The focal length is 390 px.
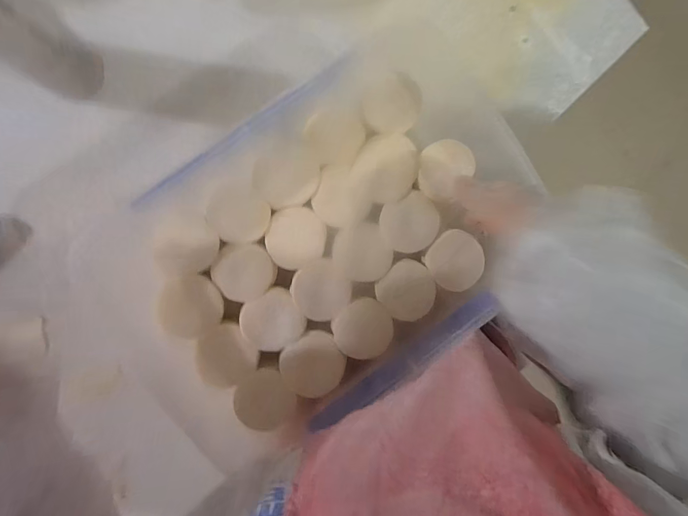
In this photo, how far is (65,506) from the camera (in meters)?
0.251

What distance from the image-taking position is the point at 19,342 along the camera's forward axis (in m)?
0.461

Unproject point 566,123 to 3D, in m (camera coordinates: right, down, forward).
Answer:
(1.119, -0.679, 1.952)

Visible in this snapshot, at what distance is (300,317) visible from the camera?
0.436 metres

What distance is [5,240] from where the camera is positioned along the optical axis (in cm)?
47.1

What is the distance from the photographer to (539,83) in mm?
525

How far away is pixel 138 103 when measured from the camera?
1.574ft

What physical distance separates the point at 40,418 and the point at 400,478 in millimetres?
219

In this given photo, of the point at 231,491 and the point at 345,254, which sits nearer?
the point at 231,491

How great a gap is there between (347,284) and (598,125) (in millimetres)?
2032

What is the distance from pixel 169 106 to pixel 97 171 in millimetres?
121

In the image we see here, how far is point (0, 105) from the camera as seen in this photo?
1.474 ft

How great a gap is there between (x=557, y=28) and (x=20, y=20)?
622 millimetres

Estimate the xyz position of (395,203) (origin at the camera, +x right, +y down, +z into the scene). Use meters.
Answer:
(0.058, -0.062, 0.436)

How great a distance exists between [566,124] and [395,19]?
6.002 feet

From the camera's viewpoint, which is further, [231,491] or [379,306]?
[379,306]

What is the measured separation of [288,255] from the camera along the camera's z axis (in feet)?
1.425

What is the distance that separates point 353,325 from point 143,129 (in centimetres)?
35.8

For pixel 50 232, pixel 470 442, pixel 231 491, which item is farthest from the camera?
pixel 50 232

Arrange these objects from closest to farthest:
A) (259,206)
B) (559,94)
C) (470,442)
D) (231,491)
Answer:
(470,442) < (231,491) < (259,206) < (559,94)

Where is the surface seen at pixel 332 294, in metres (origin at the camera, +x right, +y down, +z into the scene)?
(-0.013, 0.041, 0.441)

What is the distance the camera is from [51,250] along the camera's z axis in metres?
0.481

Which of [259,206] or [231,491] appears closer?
[231,491]
